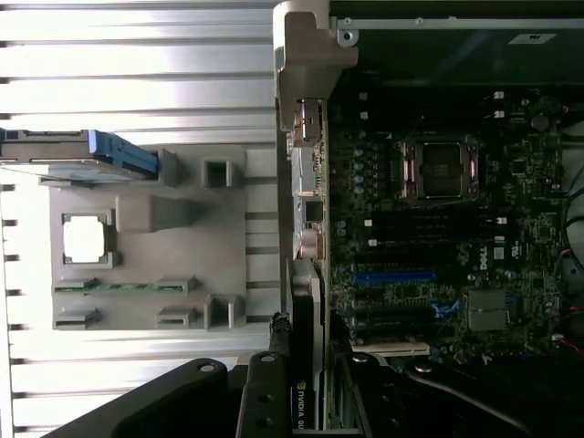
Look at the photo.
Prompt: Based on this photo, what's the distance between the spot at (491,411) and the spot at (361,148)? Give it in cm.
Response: 33.9cm

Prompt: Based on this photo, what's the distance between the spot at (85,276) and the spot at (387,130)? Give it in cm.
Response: 37.4cm

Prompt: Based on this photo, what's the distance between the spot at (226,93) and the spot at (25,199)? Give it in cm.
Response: 26.0cm

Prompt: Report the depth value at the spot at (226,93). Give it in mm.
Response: 408mm

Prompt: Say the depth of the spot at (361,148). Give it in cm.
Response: 39.4cm

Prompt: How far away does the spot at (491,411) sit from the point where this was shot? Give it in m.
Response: 0.081m

